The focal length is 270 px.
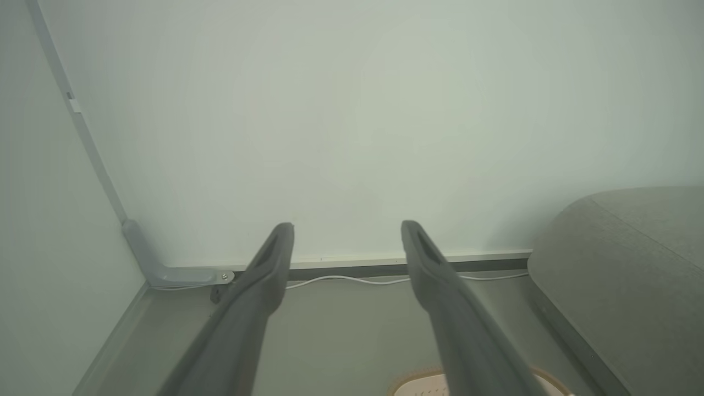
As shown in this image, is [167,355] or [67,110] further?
[167,355]

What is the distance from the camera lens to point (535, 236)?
2.574 feet

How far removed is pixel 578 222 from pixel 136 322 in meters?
1.019

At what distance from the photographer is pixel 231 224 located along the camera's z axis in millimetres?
664

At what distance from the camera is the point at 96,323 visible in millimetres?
502

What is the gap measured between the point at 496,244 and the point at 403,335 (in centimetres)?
39.6

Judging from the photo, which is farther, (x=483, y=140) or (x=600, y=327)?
(x=483, y=140)

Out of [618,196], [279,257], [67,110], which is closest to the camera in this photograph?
[279,257]

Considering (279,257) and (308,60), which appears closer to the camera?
(279,257)

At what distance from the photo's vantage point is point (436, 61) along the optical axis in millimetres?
507

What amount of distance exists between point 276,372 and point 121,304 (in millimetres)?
379

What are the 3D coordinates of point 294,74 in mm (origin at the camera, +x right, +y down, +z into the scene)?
(-108, -252, 497)

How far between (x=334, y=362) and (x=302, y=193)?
1.253ft

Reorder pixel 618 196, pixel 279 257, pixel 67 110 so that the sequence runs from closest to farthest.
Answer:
pixel 279 257
pixel 67 110
pixel 618 196

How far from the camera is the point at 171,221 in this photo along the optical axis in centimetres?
64.4

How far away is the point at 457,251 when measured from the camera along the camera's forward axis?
2.593ft

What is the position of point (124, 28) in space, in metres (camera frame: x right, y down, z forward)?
(-0.389, -0.308, 0.431)

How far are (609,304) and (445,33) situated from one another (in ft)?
1.871

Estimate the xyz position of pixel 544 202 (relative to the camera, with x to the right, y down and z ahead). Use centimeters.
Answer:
(52.2, -2.0, 71.5)

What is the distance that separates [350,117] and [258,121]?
0.187 meters

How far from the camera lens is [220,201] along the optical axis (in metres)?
0.625

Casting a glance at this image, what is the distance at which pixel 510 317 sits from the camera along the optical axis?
68.7cm

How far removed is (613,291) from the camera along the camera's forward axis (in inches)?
17.66
